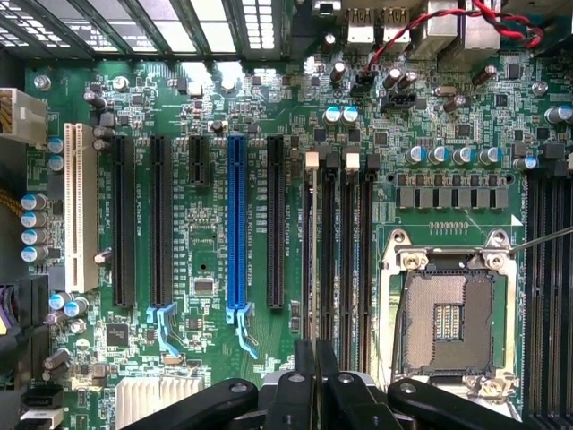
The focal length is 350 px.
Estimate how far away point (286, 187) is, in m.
0.193
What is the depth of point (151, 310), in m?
0.182
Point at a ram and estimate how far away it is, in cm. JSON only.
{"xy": [311, 260], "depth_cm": 19.3}
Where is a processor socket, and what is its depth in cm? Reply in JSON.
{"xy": [448, 322], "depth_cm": 19.4}
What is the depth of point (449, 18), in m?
0.164
